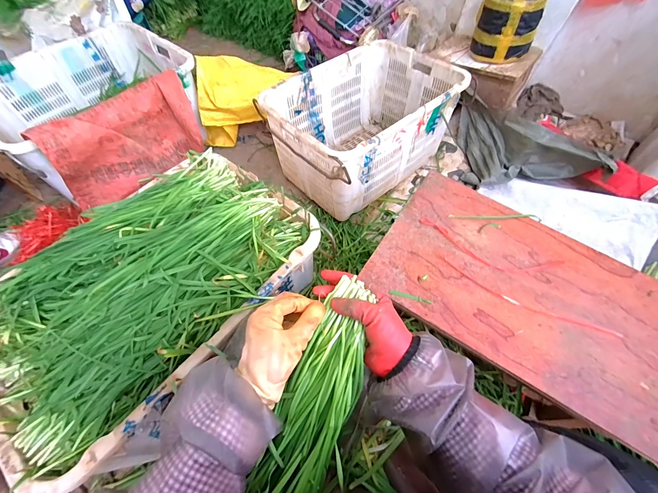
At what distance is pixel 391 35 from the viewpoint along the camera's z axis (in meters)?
1.611

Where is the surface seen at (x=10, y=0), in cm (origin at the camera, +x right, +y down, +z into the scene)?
(-115.0, -88.9, 108.3)

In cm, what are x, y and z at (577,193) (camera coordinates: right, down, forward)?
(94.9, -20.3, 114.7)

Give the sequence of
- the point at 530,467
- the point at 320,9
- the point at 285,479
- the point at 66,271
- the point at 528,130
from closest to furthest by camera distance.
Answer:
the point at 530,467
the point at 285,479
the point at 66,271
the point at 528,130
the point at 320,9

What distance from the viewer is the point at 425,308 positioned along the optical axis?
603mm

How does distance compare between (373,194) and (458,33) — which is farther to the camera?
(458,33)

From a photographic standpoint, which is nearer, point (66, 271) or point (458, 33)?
point (66, 271)

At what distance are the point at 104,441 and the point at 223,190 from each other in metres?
0.496

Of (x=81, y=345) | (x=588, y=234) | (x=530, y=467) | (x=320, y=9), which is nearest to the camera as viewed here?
(x=530, y=467)

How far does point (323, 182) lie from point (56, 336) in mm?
786

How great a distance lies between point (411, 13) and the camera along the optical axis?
5.181ft

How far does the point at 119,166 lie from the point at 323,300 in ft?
3.488

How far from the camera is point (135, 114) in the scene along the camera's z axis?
1.016 metres

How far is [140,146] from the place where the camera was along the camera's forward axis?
1.063 metres

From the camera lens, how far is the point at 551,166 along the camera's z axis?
1.299 metres

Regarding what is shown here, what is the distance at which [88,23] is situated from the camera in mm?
1241

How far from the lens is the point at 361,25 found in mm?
1523

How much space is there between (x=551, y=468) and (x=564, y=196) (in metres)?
1.201

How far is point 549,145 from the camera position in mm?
1222

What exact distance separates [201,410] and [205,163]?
69.3 cm

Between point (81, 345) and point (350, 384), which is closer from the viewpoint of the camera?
point (350, 384)

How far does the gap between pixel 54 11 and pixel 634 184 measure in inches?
89.86

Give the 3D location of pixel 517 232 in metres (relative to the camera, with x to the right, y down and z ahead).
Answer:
(0.456, -0.034, 0.724)
